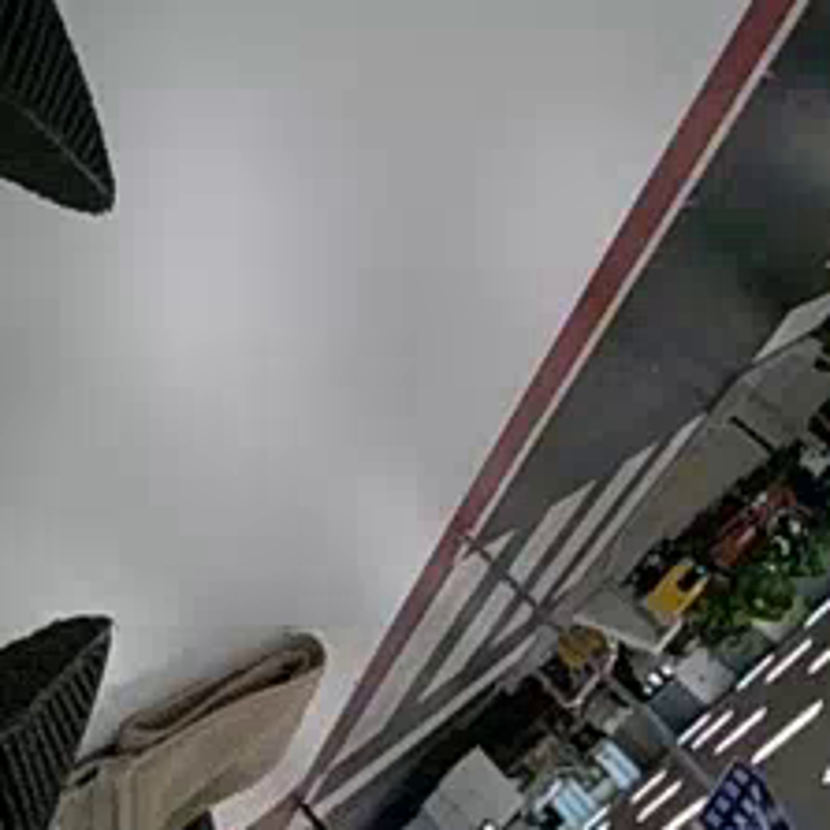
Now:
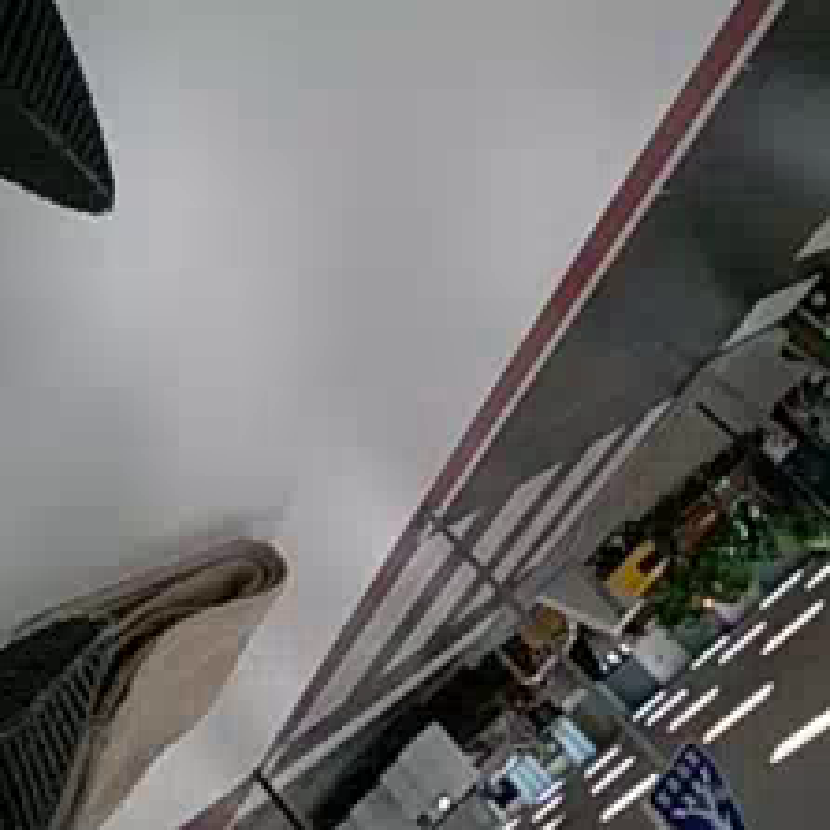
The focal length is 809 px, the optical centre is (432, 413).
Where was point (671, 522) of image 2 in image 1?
[709, 540]
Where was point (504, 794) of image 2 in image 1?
[548, 822]
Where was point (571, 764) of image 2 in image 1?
[616, 789]
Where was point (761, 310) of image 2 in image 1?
[792, 322]
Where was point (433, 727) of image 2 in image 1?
[475, 753]
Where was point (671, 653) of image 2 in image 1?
[715, 674]
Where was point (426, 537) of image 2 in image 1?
[460, 559]
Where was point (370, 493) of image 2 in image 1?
[404, 497]
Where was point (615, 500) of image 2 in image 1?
[651, 518]
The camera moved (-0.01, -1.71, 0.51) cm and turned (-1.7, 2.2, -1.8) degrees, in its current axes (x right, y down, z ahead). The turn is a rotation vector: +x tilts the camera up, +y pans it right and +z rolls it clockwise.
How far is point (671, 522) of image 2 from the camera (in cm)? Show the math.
Match in image 1: (709, 540)
Lens distortion: small
Corrected for the turn = (709, 540) rotated by (1.7, -2.2, 1.8) degrees = (670, 522)
Disparity in x = 670 - 671 = -1 px, too small to triangulate
Depth ~ 1037.5 cm
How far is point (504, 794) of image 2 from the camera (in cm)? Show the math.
Match in image 1: (548, 822)
Lens distortion: small
Corrected for the turn = (548, 822) rotated by (1.7, -2.2, 1.8) degrees = (503, 793)
Disparity in x = 503 - 504 = -1 px, too small to triangulate
Depth ~ 935.4 cm
